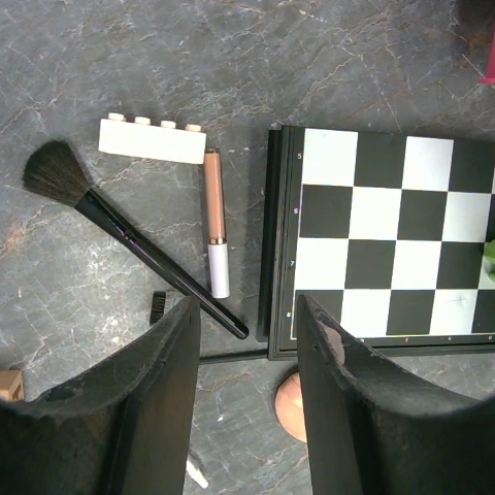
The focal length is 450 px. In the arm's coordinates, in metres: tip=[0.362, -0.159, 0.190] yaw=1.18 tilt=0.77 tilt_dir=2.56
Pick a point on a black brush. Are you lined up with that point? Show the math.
Black brush: at (55, 175)
Spot straight below the gripper: (203, 242)
Error right in the picture ≈ -0.094 m
Error up in the picture ≈ 0.048 m
Picture right, in the arm's axes = (cos(yaw), sin(yaw)) = (cos(1.18), sin(1.18)) = (0.381, 0.925)
Picture up, in the arm's axes = (-sin(yaw), cos(yaw)) = (-0.925, 0.381)
Move = error right * picture right + error up * picture up = -0.094 * (0.381, 0.925) + 0.048 * (-0.925, 0.381) = (-0.080, -0.069) m
Goal = tip + move = (0.362, -0.159) + (-0.080, -0.069) = (0.282, -0.228) m
Distance to move = sqrt((-0.080)^2 + (-0.069)^2) = 0.106 m
Lined up (within 0.02 m)? 0.106 >= 0.02, so no
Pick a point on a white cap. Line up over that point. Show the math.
White cap: at (219, 273)
Spot straight below the gripper: (203, 242)
Error right in the picture ≈ 0.010 m
Error up in the picture ≈ -0.021 m
Picture right, in the arm's axes = (cos(yaw), sin(yaw)) = (cos(1.18), sin(1.18)) = (0.381, 0.925)
Picture up, in the arm's axes = (-sin(yaw), cos(yaw)) = (-0.925, 0.381)
Move = error right * picture right + error up * picture up = 0.010 * (0.381, 0.925) + (-0.021) * (-0.925, 0.381) = (0.023, 0.001) m
Goal = tip + move = (0.362, -0.159) + (0.023, 0.001) = (0.385, -0.158) m
Distance to move = sqrt(0.023^2 + 0.001^2) = 0.023 m
Already lined up (within 0.02 m)? 0.023 >= 0.02, so no
